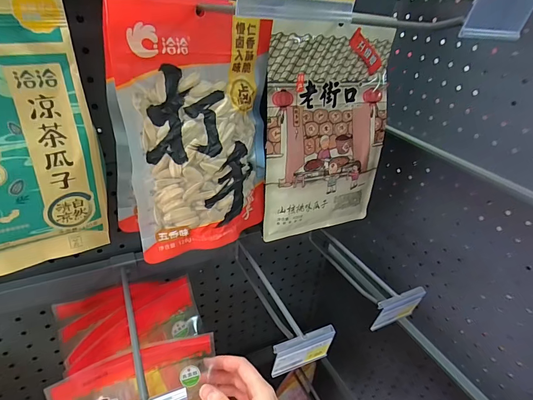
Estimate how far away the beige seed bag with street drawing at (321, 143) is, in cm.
39.6
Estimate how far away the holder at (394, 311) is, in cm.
37.3
